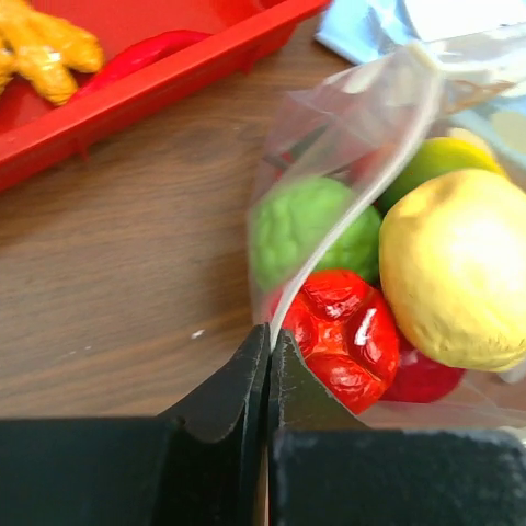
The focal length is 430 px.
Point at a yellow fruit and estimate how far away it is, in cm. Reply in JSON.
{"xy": [477, 271], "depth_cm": 15.9}
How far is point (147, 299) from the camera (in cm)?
30.6
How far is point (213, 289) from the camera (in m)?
0.32
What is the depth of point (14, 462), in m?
0.03
